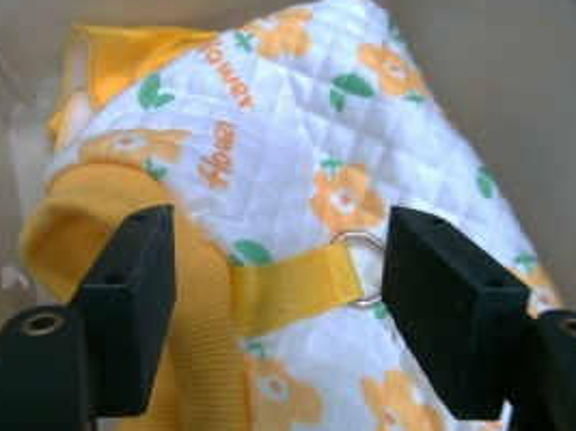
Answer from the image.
Tell me how far into the scene the garment seen at (339, 151) sits, measured from the camera. 166 mm
Is the yellow strap farther from the camera than pixel (464, 151), or is it the other way around? Pixel (464, 151)
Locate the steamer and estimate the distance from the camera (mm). Not visible
